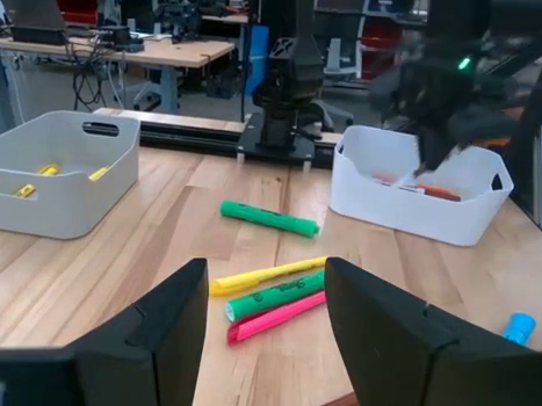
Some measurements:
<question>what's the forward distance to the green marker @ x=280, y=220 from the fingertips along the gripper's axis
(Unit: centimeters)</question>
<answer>31.8</answer>
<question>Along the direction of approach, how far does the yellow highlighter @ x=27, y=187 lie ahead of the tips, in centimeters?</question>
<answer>27.7</answer>
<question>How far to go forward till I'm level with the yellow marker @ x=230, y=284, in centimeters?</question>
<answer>21.4</answer>
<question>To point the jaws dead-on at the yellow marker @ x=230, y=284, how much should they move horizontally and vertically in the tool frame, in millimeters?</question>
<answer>left 16, then down 131</answer>
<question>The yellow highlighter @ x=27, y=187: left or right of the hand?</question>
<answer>left</answer>
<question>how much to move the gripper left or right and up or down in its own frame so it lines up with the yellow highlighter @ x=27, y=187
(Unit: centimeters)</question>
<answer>left 22.8, then down 5.3</answer>
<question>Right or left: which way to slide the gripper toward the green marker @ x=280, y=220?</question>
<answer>right</answer>
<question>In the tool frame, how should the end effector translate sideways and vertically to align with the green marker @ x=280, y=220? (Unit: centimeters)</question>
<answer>right 4.2, then down 10.6</answer>
